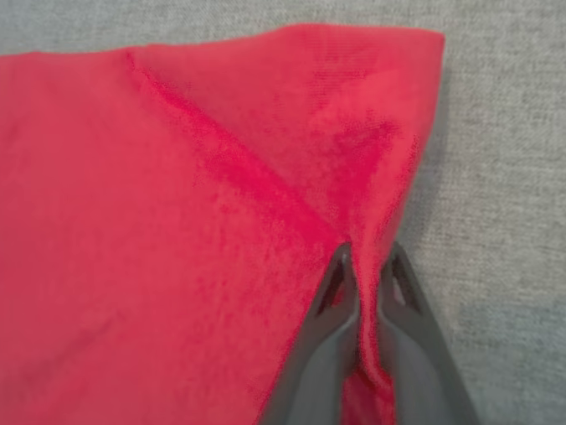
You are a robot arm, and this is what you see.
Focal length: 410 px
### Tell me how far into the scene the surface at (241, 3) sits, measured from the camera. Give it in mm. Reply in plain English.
The distance between the lens and the surface at (241, 3) is 141 mm.

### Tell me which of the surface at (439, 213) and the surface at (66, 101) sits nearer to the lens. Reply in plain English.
Between the surface at (439, 213) and the surface at (66, 101), the one closer to the camera is the surface at (439, 213).

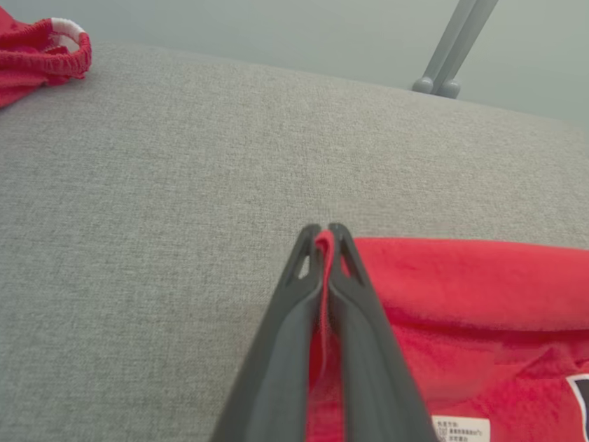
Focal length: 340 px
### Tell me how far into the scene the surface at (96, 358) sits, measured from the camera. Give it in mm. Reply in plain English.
The distance between the lens and the surface at (96, 358) is 140 mm.

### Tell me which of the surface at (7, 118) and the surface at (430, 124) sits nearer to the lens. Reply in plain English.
Between the surface at (7, 118) and the surface at (430, 124), the one closer to the camera is the surface at (7, 118).

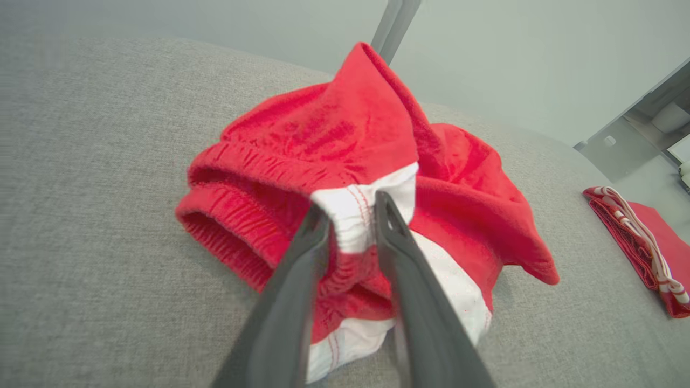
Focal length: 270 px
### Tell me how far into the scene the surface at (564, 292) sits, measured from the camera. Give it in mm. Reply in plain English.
The distance between the lens and the surface at (564, 292) is 220 mm.

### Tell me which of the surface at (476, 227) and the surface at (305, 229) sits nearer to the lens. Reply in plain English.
Between the surface at (476, 227) and the surface at (305, 229), the one closer to the camera is the surface at (305, 229).

